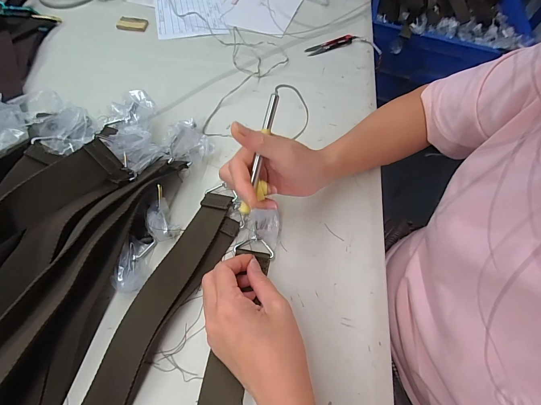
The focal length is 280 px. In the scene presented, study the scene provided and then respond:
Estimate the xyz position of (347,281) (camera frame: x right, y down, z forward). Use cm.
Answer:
(8.7, 8.8, 31.8)

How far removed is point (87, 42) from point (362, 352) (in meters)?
0.680

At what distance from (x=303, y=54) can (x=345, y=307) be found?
0.479 meters

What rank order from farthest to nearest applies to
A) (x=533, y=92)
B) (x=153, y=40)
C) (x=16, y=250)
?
(x=153, y=40), (x=16, y=250), (x=533, y=92)

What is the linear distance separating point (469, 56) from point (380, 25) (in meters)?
0.376

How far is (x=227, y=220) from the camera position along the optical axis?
0.348 metres

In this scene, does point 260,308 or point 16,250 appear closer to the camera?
point 260,308

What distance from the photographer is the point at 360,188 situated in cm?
38.4

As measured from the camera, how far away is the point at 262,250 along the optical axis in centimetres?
33.1

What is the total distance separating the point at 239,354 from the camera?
22.8cm

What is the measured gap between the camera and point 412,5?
1.173 meters

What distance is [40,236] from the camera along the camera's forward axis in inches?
11.40

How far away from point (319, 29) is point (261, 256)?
0.524 metres

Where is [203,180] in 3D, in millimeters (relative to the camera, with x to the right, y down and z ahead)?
(-92, -30, 390)

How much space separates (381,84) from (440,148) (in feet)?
3.193

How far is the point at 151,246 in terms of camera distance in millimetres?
332

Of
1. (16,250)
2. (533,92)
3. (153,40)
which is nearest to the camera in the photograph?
(533,92)

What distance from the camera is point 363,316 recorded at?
29.9 centimetres

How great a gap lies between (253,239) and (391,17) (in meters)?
1.365

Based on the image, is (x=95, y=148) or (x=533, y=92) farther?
(x=95, y=148)

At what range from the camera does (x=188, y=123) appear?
423 millimetres

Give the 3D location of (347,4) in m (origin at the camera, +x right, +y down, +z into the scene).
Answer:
(0.186, -0.476, 0.683)

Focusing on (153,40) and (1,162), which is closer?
(1,162)
